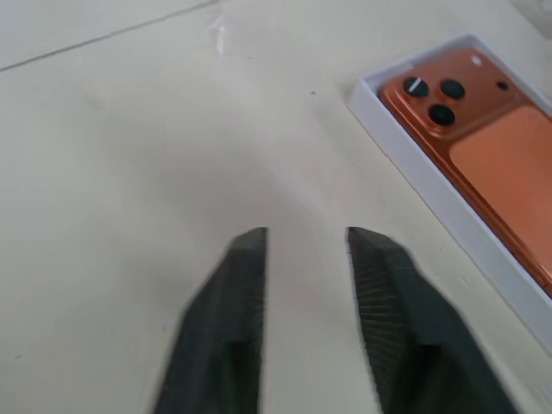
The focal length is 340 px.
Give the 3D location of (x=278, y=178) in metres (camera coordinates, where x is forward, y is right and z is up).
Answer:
(0.173, 0.001, 0.015)

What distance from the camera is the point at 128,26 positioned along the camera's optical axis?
7.97 inches

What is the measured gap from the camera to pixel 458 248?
0.177 meters

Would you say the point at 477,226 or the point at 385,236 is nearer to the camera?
the point at 385,236

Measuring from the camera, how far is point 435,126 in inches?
6.82

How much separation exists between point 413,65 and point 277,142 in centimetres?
9.4

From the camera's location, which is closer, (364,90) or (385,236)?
(385,236)

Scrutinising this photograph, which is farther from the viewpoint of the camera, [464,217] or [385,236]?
[464,217]

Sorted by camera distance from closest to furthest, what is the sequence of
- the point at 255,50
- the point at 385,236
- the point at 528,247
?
the point at 385,236 → the point at 528,247 → the point at 255,50

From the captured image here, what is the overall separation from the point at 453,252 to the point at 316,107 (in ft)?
0.359

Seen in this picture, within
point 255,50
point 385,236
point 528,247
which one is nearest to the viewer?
point 385,236

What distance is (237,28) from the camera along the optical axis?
215 mm

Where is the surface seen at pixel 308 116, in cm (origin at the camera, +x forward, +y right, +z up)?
(19.5, 1.8, 5.3)

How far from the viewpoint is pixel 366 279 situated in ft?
0.272

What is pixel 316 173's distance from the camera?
0.179 meters

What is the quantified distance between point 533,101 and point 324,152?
0.129 metres

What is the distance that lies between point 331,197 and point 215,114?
77 mm

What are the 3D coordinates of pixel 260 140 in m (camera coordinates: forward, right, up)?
(0.182, -0.009, 0.037)

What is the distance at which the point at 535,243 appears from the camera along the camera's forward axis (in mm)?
153

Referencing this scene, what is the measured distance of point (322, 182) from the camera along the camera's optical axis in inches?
7.00

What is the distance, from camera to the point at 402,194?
18.5 cm

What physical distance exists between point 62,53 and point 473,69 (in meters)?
0.235

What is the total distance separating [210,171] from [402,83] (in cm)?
11.4
